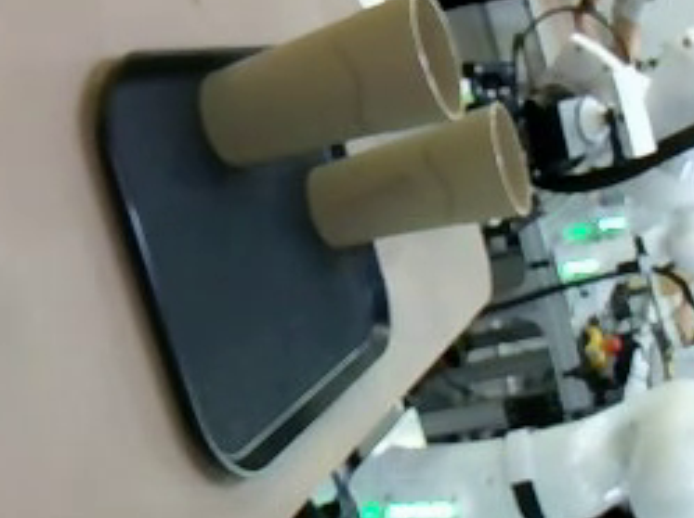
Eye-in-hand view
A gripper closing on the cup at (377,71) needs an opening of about 7.0 cm.
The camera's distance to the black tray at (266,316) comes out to 68.0 cm.
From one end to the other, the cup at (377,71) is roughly 17.0 cm.
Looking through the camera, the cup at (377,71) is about 59.3 cm away.
